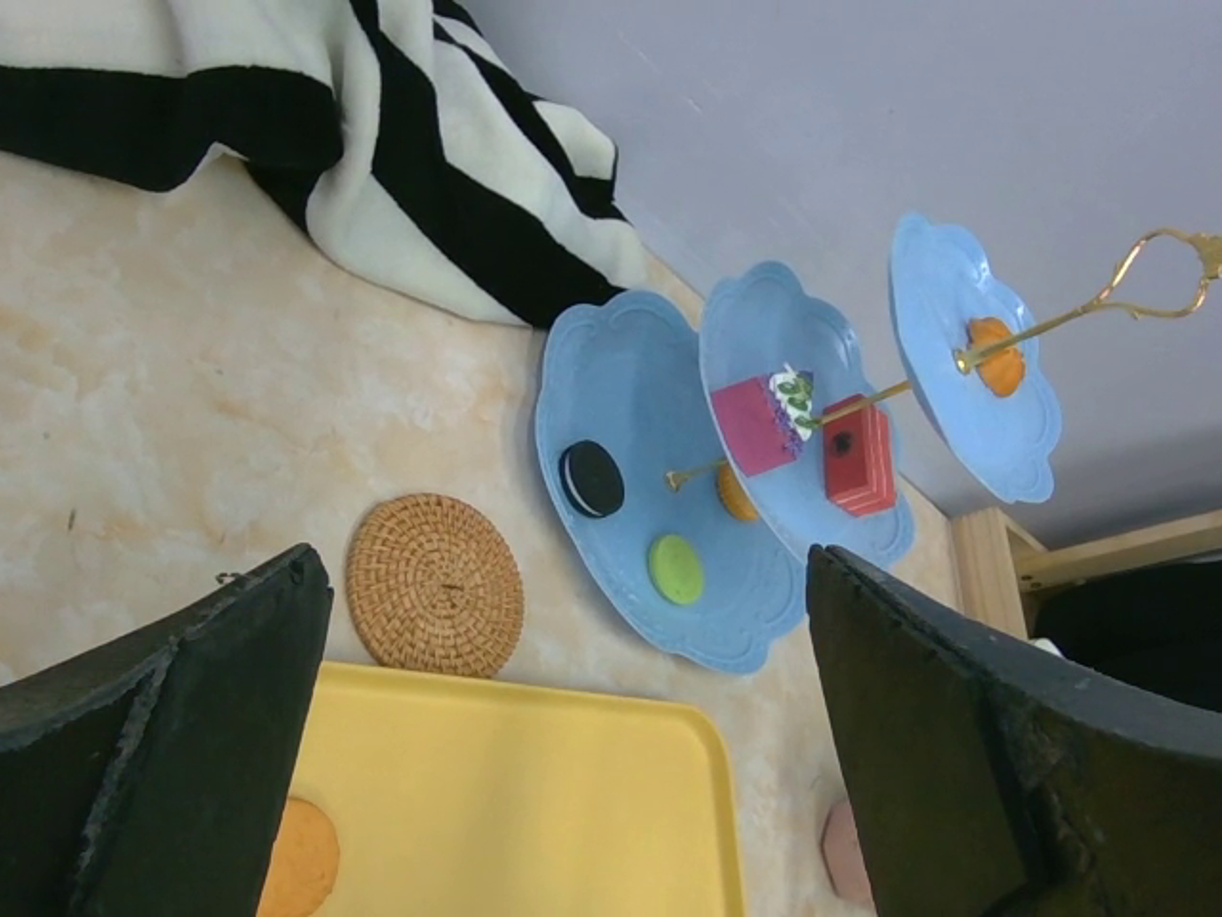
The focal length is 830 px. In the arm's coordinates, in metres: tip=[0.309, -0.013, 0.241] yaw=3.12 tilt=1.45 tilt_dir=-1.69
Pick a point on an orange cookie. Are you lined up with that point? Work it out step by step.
Orange cookie: at (300, 877)
Spot straight below the gripper: (168, 754)
Gap right in the picture ~ 0.053 m
Gap up in the picture ~ -0.038 m
Picture right, in the arm's axes = (cos(yaw), sin(yaw)) = (cos(3.12), sin(3.12)) = (-1.000, 0.022)
Picture up, in the arm's axes = (-sin(yaw), cos(yaw)) = (-0.022, -1.000)
Move = gap right * picture right + gap up * picture up = 0.053 * (-1.000, 0.022) + (-0.038) * (-0.022, -1.000) = (-0.052, 0.039) m
Goal = tip + move = (0.309, -0.013) + (-0.052, 0.039) = (0.257, 0.026) m
Length of the move = sqrt((-0.052)**2 + 0.039**2) = 0.065 m
Lined up (within 0.02 m)? 0.065 >= 0.02, so no
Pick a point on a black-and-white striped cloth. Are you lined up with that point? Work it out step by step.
Black-and-white striped cloth: at (436, 172)
Spot straight below the gripper: (168, 754)
Gap right in the picture ~ 0.046 m
Gap up in the picture ~ 0.290 m
Picture right, in the arm's axes = (cos(yaw), sin(yaw)) = (cos(3.12), sin(3.12)) = (-1.000, 0.022)
Picture up, in the arm's axes = (-sin(yaw), cos(yaw)) = (-0.022, -1.000)
Move = gap right * picture right + gap up * picture up = 0.046 * (-1.000, 0.022) + 0.290 * (-0.022, -1.000) = (-0.052, -0.289) m
Goal = tip + move = (0.309, -0.013) + (-0.052, -0.289) = (0.257, -0.302) m
Length of the move = sqrt((-0.052)**2 + (-0.289)**2) = 0.294 m
Lined up (within 0.02 m)? 0.294 >= 0.02, so no
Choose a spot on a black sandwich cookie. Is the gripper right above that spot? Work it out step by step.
Black sandwich cookie: at (594, 486)
Spot straight below the gripper: (168, 754)
Gap right in the picture ~ 0.195 m
Gap up in the picture ~ 0.175 m
Picture right, in the arm's axes = (cos(yaw), sin(yaw)) = (cos(3.12), sin(3.12)) = (-1.000, 0.022)
Picture up, in the arm's axes = (-sin(yaw), cos(yaw)) = (-0.022, -1.000)
Move = gap right * picture right + gap up * picture up = 0.195 * (-1.000, 0.022) + 0.175 * (-0.022, -1.000) = (-0.199, -0.171) m
Goal = tip + move = (0.309, -0.013) + (-0.199, -0.171) = (0.110, -0.184) m
Length of the move = sqrt((-0.199)**2 + (-0.171)**2) = 0.262 m
Lined up (within 0.02 m)? 0.262 >= 0.02, so no
